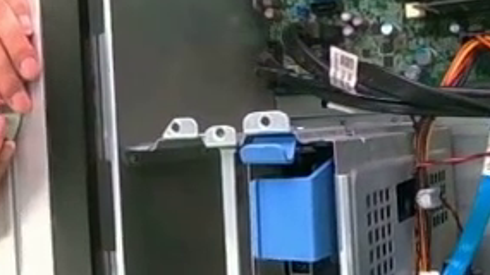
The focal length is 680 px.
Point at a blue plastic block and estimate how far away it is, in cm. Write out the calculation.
Location: (291, 207)
Opposite edges: (292, 177), (294, 259)
Apparent size = √((294 − 292)² + (259 − 177)²) = 82 px
Physical size ≈ 2.6 cm
Distance = focal length × physical size / apparent size = 680 × 2.6 / 82 = 21.6 cm
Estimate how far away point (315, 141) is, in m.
0.222
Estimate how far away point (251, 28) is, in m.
0.366
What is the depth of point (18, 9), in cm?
49.5
